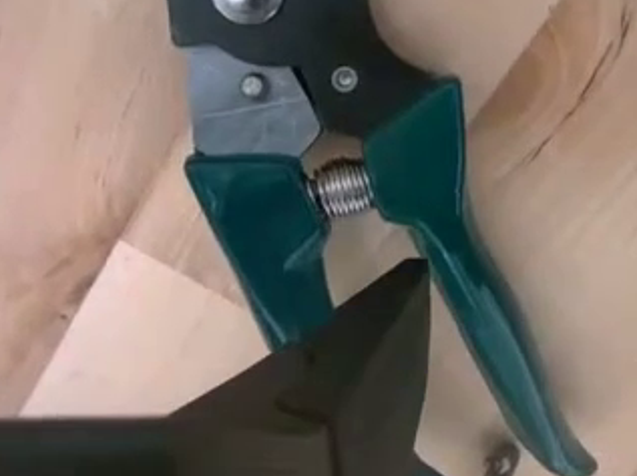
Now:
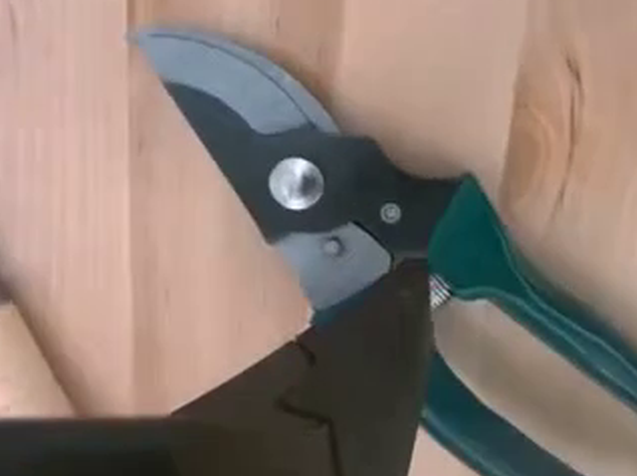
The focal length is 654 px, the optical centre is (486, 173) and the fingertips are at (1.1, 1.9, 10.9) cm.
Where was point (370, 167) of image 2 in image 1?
[345, 16]
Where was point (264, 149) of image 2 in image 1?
out of view
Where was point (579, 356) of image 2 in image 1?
[475, 332]
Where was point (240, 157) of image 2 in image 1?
out of view
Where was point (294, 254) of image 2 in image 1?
[200, 69]
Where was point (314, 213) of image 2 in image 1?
[250, 35]
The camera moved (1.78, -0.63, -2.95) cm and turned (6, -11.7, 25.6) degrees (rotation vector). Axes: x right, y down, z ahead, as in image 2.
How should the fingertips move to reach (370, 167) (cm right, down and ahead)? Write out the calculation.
In image 1: (345, 16)
Lens distortion: small
Without the rotation = (345, 16) rotated by (-6, 11.7, -25.6) degrees = (441, 132)
Parallax in x = 441 − 370 = 71 px
Pixels from centre = 441 − 486 = -45 px
Depth = (focal length × move right − pixels from centre × move ahead) / parallax = (654 × 1.78 − (-45) × (-2.95)) / 71 = (1164.12 − 132.75) / 71 = 1031.37 / 71 = 14.5 cm
Right of the camera = (x − centre x) × depth / focal length = (370 − 486) × 14.5 / 654 = -2.6 cm
Down from the camera = (y − centre y) × depth / focal length = (167 − 173) × 14.5 / 654 = -0.1 cm
Offset = (right, down, depth) − fingertips = (-2.6, -0.1, 14.5) − (1.1, 1.9, 10.9) = (-3.7, -2.0, 3.6) cm
Is that point where the fingertips would close? no
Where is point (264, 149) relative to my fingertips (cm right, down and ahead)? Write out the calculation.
In image 1: out of view, so can't triangulate
Estimated depth ≈ 14.5 cm
Right of the camera = (x − centre x) × depth / focal length = (264 − 486) × 14.5 / 654 = -4.9 cm
Down from the camera = (y − centre y) × depth / focal length = (149 − 173) × 14.5 / 654 = -0.5 cm
Offset = (right, down, depth) − fingertips = (-4.9, -0.5, 14.5) − (1.1, 1.9, 10.9) = (-6.0, -2.4, 3.6) cm
Is that point where the fingertips would close? no
